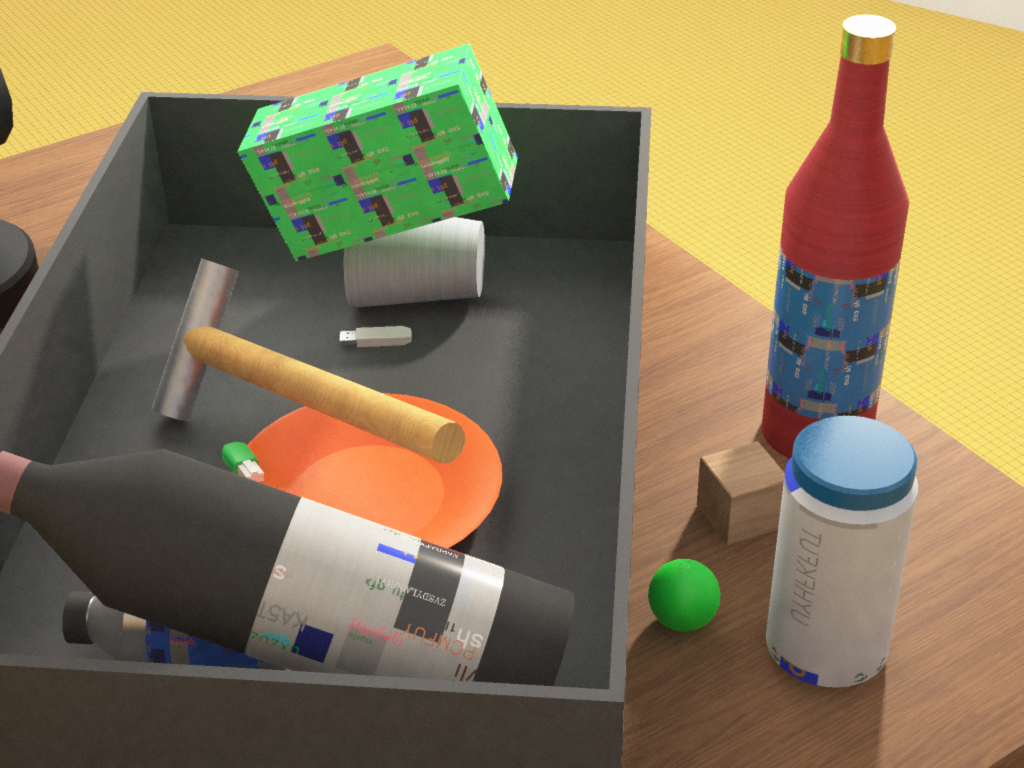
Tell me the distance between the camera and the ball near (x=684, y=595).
94.9 cm, roughly.
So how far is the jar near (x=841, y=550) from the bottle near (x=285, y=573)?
I'd say 29.3 cm.
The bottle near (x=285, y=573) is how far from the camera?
Somewhere near 82.8 cm.
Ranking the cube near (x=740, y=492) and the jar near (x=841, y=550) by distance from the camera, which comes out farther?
I think the cube.
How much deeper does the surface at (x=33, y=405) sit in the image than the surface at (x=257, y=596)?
By about 23.7 cm.
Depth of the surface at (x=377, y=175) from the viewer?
Roughly 112.0 cm from the viewpoint.
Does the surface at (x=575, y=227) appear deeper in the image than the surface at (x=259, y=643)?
Yes
